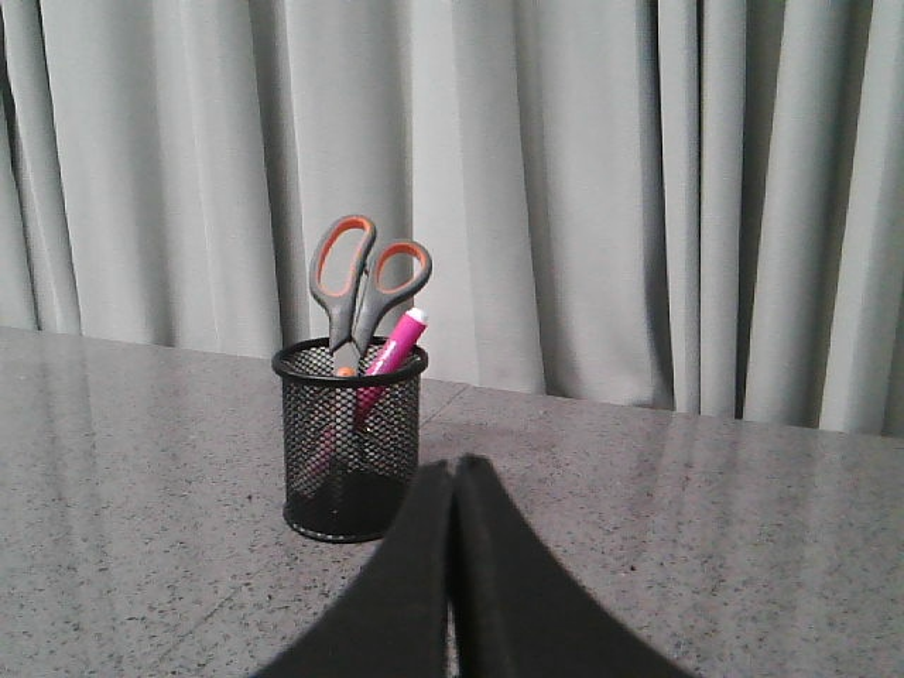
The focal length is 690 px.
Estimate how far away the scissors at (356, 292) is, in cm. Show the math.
Actual span: about 6.1 cm
Opposite edges: (312, 259), (385, 314)
Apparent span = sqrt((385 - 312)^2 + (314 - 259)^2) = 91 px
Distance from the camera = focal length * actual span / apparent span = 690 * 6.1 / 91 = 46.3 cm
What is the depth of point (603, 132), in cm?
60.1
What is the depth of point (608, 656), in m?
0.062
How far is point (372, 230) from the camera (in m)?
0.468
